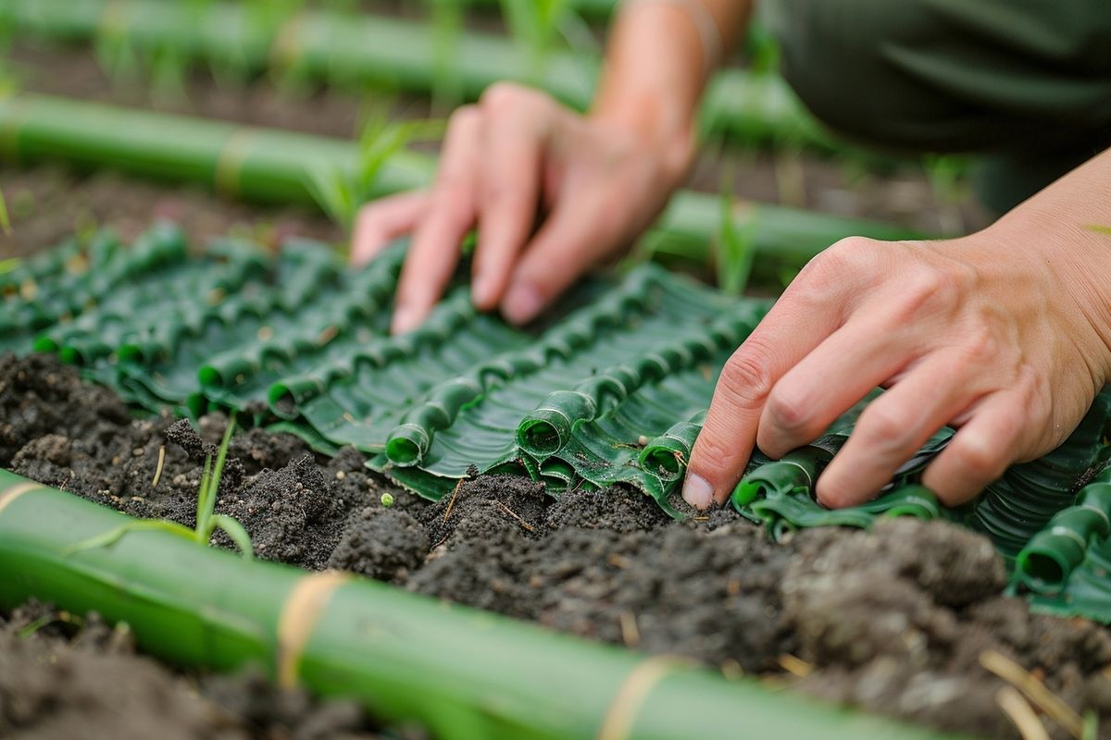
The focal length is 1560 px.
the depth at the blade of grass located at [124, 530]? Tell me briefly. Roughly 0.574 m.
